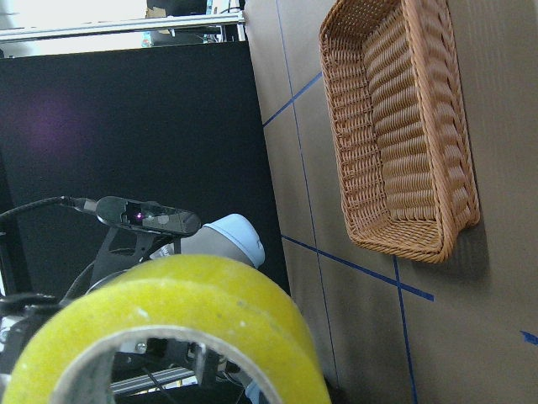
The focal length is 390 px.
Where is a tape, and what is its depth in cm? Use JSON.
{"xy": [215, 302], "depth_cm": 12.1}
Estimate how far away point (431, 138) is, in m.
0.384
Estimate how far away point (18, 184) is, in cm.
127.3
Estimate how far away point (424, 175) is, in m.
0.499
